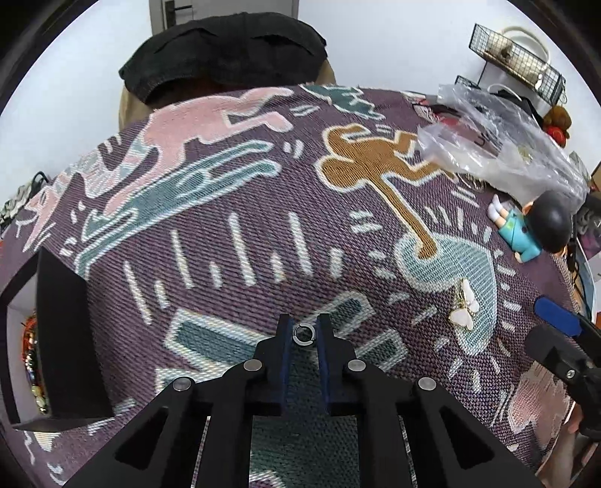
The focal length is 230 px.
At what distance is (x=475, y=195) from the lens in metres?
0.212

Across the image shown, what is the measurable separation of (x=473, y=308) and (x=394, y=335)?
7.6cm

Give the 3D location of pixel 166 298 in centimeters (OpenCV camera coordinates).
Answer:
(-9.1, 2.5, 13.5)

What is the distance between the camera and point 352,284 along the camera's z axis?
15.0 centimetres

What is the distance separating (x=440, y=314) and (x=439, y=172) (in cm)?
17.6

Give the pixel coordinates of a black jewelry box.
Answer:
(56, 338)

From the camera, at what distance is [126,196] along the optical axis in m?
0.178

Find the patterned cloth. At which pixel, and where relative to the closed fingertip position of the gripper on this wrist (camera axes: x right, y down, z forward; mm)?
(233, 240), offset (-49, -49, 30)

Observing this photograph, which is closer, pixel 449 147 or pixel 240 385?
pixel 240 385

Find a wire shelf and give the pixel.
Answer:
(518,60)

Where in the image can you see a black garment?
(225, 56)

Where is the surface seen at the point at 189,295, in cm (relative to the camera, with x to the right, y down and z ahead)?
(-7.4, 2.2, 13.8)

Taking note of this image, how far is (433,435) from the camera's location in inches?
1.65

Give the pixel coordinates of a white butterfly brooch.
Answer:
(464, 305)

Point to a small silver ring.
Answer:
(303, 334)

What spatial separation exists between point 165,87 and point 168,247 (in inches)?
15.27

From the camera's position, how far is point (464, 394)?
0.112m

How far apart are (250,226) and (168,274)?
0.231 feet

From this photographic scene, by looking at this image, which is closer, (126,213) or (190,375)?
(190,375)

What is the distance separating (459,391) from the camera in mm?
113

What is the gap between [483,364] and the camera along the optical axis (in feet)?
0.397

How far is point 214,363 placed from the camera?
0.391ft
